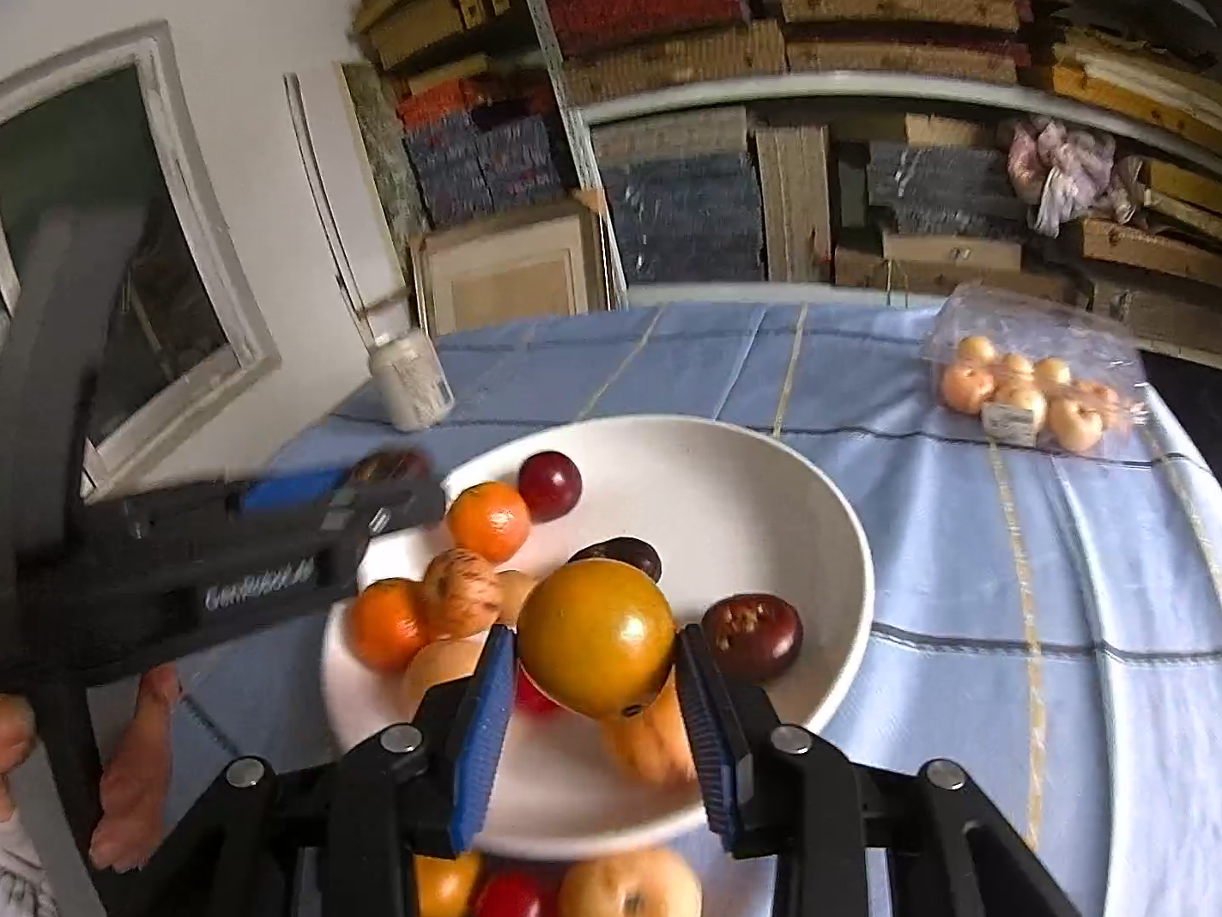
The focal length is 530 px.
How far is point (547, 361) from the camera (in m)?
0.53
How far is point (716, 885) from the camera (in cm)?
14.5
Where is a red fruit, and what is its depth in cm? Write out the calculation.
Location: (547, 481)
Endpoints: (534, 454), (565, 513)
Size in the image = √((565 − 534)² + (513 − 454)²) = 67 px
Physical size ≈ 3.9 cm
Distance from the camera = focal length × physical size ÷ size in the image = 530 × 3.9 ÷ 67 = 30.9 cm
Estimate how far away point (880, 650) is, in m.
0.20
